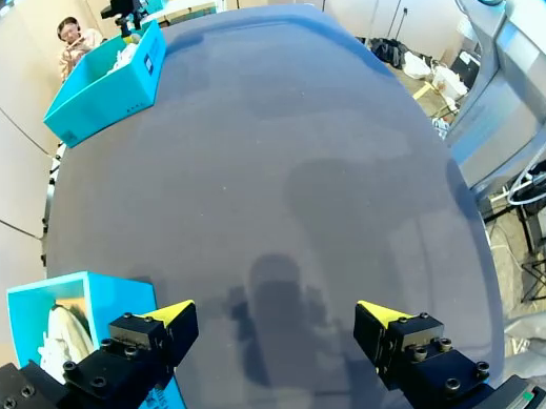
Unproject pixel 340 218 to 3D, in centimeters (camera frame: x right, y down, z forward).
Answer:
(10.2, 2.0, 32.8)

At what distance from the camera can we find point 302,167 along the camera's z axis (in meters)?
0.363

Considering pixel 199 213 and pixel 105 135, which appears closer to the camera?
pixel 199 213

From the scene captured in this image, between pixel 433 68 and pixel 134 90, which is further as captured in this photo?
pixel 433 68

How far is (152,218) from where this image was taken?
33.5cm

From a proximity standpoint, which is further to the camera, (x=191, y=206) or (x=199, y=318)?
(x=191, y=206)

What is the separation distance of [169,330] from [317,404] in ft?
0.959

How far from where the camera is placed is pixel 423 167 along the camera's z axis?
1.198ft

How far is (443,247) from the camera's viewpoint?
0.994ft

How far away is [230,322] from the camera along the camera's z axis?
10.72 inches

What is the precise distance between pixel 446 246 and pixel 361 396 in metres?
0.292

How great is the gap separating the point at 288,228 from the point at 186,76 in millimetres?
482

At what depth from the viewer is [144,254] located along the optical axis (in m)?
0.310

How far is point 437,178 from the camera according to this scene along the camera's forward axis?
1.168 ft

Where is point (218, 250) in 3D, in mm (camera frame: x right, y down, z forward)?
(-80, 67, 312)

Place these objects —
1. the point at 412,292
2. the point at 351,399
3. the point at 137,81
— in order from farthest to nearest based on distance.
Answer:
the point at 137,81, the point at 412,292, the point at 351,399

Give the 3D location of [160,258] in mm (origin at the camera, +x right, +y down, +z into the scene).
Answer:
(-176, 81, 308)

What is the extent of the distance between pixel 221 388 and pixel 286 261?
8.57 inches

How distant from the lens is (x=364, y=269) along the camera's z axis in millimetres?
297

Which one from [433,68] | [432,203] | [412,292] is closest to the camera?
[412,292]

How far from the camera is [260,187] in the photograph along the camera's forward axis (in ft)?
1.149

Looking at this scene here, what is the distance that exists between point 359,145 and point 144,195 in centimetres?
40.1

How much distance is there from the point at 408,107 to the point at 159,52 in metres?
0.718
